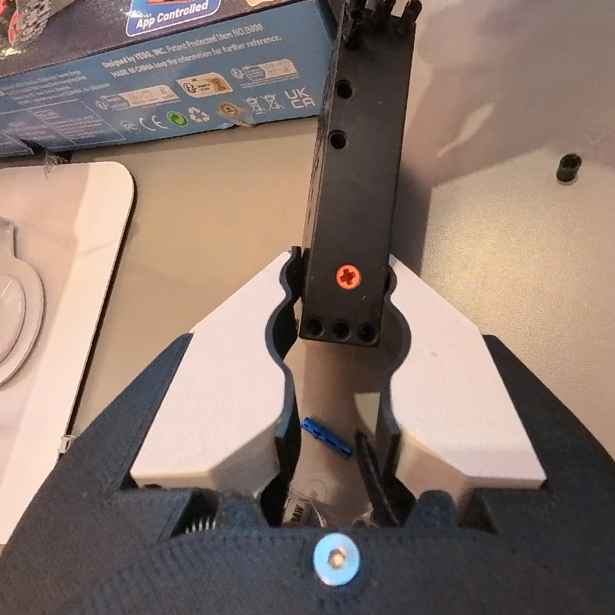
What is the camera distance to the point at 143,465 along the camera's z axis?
68mm

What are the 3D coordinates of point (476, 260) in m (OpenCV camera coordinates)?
(0.071, -0.020, 0.148)

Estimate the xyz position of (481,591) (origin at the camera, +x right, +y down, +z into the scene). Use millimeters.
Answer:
(22, 35, 45)

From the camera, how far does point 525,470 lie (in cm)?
6.1

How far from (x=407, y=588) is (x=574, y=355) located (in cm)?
11.8

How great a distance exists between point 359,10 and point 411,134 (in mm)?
71

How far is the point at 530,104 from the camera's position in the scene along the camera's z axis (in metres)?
0.151

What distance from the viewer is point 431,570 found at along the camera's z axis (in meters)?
0.048

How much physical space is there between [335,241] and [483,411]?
6.3 cm

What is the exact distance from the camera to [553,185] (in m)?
0.141

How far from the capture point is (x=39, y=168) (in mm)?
286

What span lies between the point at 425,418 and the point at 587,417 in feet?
0.300

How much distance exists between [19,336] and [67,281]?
0.043 m

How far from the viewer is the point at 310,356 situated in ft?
0.561

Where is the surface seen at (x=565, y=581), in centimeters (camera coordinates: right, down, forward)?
(3.3, 3.4, 4.5)

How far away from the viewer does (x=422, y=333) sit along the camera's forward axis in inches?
3.58

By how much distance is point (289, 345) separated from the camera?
0.111m
